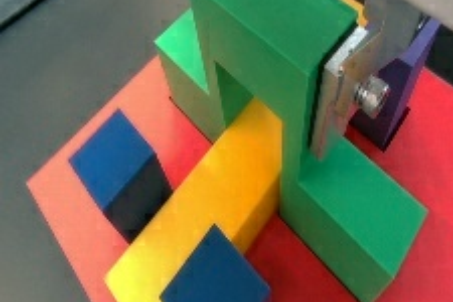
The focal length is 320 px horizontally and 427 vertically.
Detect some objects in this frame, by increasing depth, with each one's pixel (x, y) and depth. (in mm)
1. blue block: [119, 170]; 140 mm
2. purple block: [403, 71]; 157 mm

